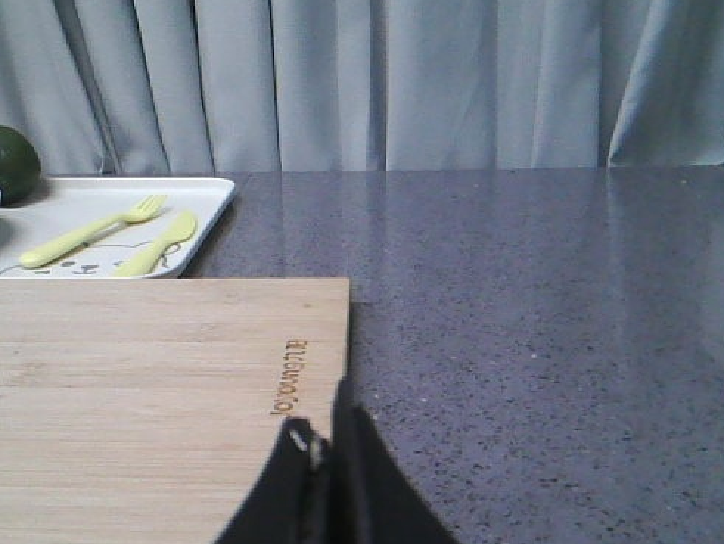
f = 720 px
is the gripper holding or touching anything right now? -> No, there's nothing held in the gripper.
How much is the distance from the spot at (x=338, y=171) to the spot at (x=249, y=96) (mm)? Tell me briefly. -> Just about 121mm.
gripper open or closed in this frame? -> It looks closed, with the dark fingertips together.
What's the 3D distance the spot at (x=541, y=518) to the green fruit at (x=2, y=159) (mm)? Tell me briefly. -> They're about 552mm apart.
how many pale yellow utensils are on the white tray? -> two
Along the optical axis, what's the offset from the spot at (x=279, y=543) to the spot at (x=541, y=518) (mm)? Tell me briefly. -> Something like 184mm.
I'd like to know the distance between the spot at (x=645, y=420) and the spot at (x=196, y=170). (in mm) Tell me briefly. -> Around 576mm, point to point.
